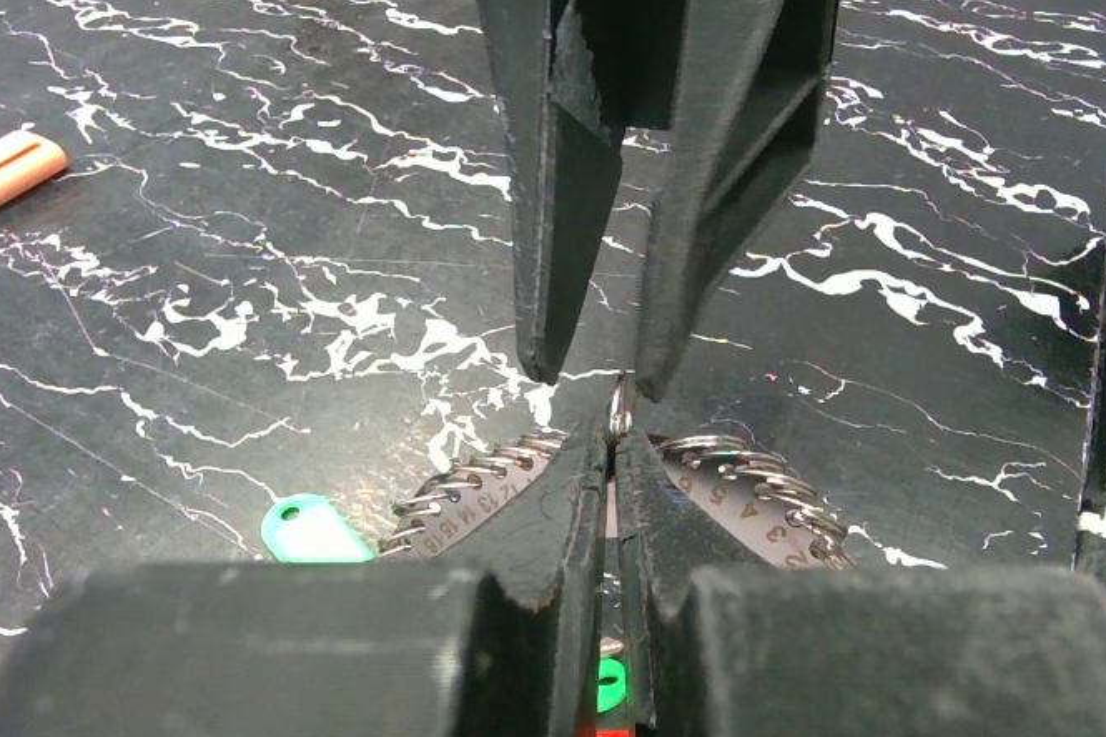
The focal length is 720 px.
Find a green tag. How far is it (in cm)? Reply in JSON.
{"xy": [310, 536], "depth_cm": 23.2}
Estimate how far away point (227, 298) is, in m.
0.294
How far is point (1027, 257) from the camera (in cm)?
33.2
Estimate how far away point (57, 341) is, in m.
0.276
